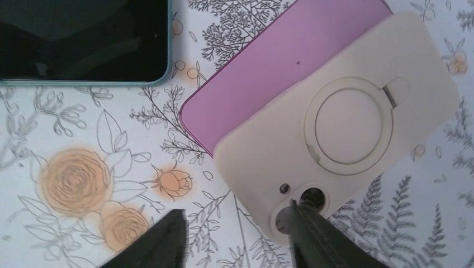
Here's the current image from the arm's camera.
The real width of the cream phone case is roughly 7.4 cm.
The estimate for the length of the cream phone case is 14.9 cm.
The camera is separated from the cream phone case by 13.8 cm.
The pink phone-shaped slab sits 15.2 cm from the camera.
